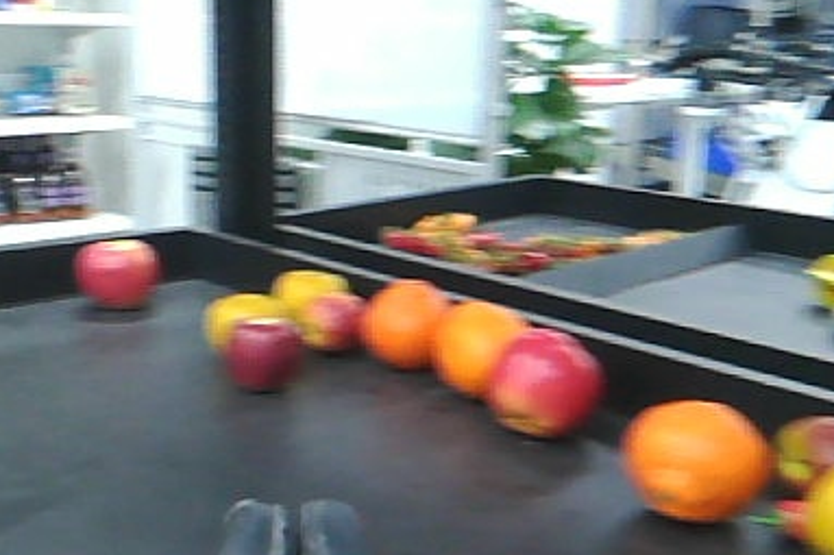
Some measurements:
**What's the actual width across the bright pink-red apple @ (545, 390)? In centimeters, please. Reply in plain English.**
About 9.1 cm, judging by the image.

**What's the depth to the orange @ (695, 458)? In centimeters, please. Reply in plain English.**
Its depth is about 77.6 cm.

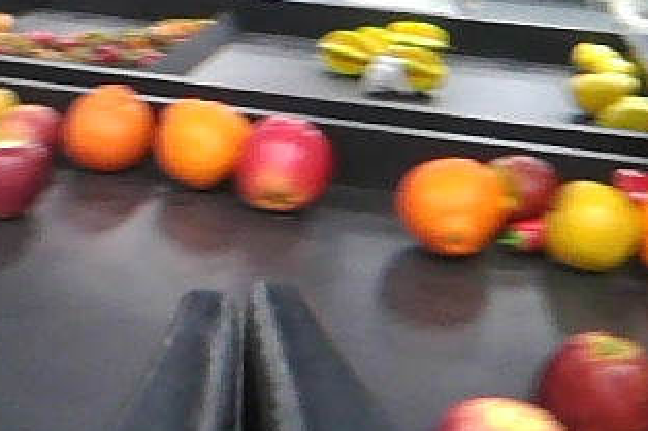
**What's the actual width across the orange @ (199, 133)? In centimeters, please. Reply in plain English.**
About 9.5 cm, judging by the image.

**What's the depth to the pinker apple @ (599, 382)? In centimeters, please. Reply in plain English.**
Its depth is about 60.9 cm.

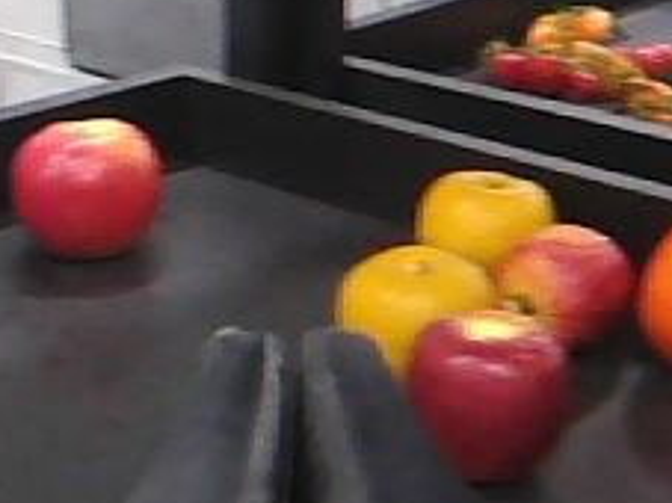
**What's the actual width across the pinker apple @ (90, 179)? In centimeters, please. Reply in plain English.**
About 9.1 cm, judging by the image.

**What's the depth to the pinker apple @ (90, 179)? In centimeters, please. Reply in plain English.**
Its depth is about 89.8 cm.

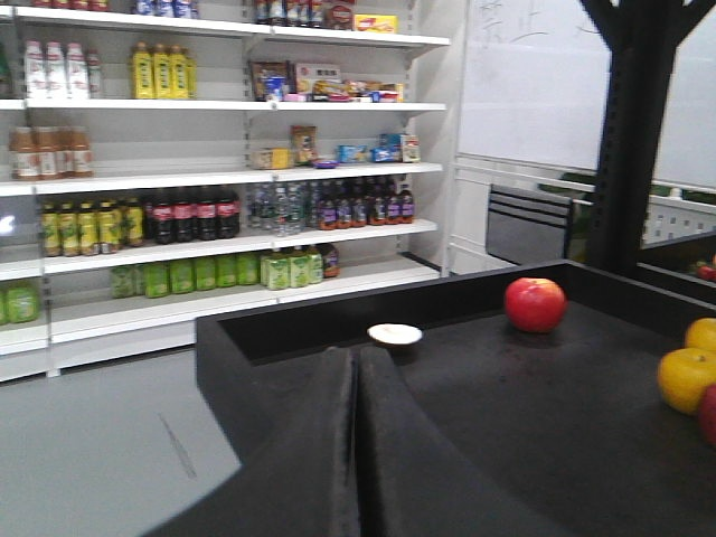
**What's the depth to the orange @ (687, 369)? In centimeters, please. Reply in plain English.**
Its depth is about 67.4 cm.

